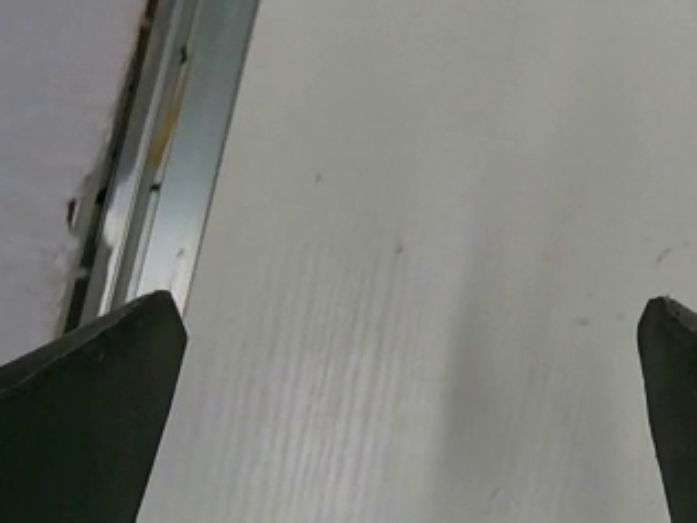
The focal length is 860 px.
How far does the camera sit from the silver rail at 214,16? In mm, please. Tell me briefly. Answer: The depth of the silver rail at 214,16 is 323 mm.
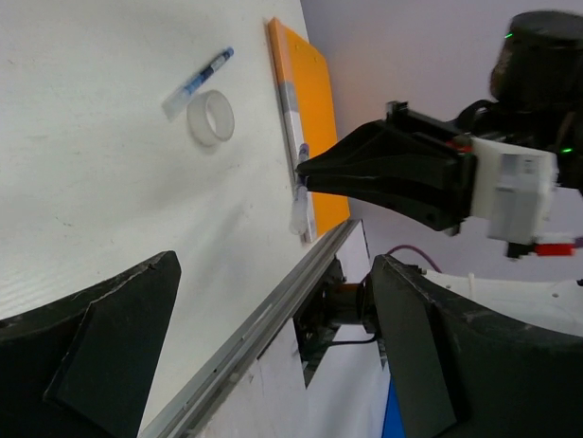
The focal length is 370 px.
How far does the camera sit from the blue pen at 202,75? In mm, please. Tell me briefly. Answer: The depth of the blue pen at 202,75 is 358 mm.
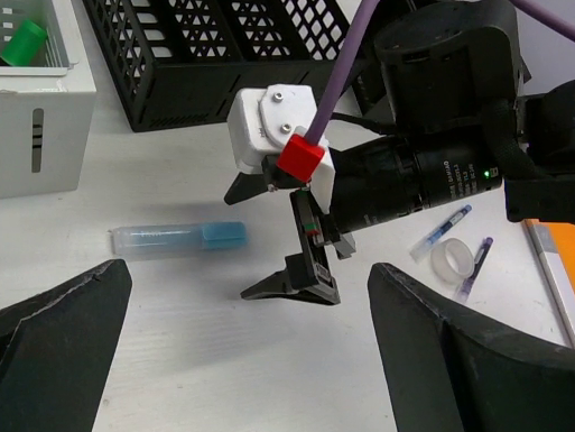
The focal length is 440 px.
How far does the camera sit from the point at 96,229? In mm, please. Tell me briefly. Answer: The depth of the point at 96,229 is 352 mm.
